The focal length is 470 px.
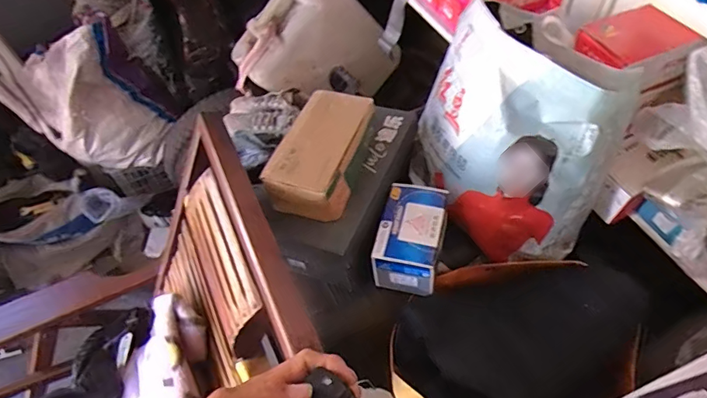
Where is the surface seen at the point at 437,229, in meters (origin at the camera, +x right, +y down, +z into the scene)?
(0.115, 0.042, 0.641)

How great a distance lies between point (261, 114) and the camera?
1020 millimetres

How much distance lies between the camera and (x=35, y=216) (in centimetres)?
123.1

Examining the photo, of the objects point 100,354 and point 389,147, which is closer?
point 389,147

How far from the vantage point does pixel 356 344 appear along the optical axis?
0.697 metres

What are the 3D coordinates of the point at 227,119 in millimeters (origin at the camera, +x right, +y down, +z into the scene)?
(-280, -176, 1039)

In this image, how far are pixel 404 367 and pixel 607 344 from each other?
255mm

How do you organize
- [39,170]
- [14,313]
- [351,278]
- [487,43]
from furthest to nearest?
[39,170]
[14,313]
[351,278]
[487,43]

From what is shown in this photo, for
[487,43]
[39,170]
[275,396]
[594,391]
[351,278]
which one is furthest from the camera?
[39,170]

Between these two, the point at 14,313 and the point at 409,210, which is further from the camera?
the point at 14,313

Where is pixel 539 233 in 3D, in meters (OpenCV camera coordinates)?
(0.266, 0.049, 0.671)

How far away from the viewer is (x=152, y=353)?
2.835 feet

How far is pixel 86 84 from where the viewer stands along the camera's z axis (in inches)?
43.16

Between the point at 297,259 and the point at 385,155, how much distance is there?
0.202m

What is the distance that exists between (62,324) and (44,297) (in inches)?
2.30

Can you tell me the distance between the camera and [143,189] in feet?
4.470

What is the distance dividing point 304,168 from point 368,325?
0.254 meters

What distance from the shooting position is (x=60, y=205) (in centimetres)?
121.9

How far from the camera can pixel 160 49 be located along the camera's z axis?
1.319m

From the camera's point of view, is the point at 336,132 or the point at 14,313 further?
the point at 14,313

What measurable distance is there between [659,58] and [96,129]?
1.191 m

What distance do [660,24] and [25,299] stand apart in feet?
3.643

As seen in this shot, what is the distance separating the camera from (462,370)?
587 millimetres
